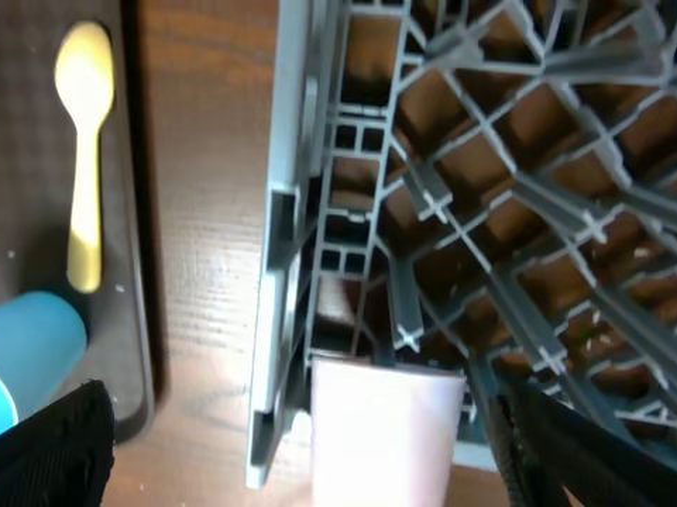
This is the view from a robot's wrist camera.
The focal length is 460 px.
### what depth is the surface at (382, 459) at
About 8.2 inches.

### In the actual world, the surface at (16, 204) is how far from the surface at (422, 123)?
Just about 9.9 inches.

### The surface at (422, 123): less than 7 inches from camera? True or false?
false

